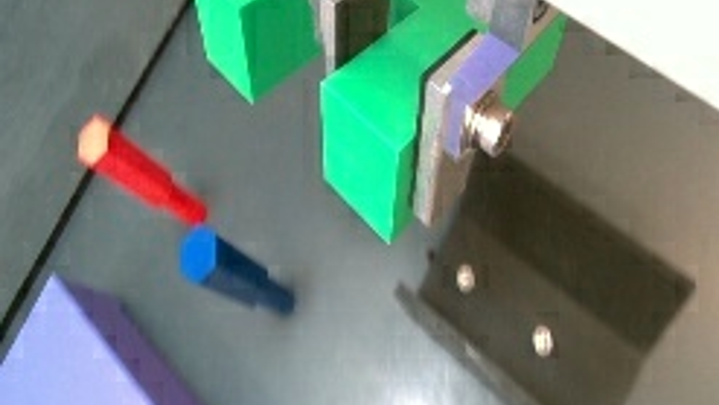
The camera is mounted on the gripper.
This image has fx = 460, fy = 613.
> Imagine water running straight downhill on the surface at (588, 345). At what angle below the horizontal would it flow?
1°
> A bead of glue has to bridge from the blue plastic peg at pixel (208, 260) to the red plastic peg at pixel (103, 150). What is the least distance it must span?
6.9 centimetres
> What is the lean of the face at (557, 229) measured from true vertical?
40°
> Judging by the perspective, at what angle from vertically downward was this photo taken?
26°
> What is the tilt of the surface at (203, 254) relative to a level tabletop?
2°
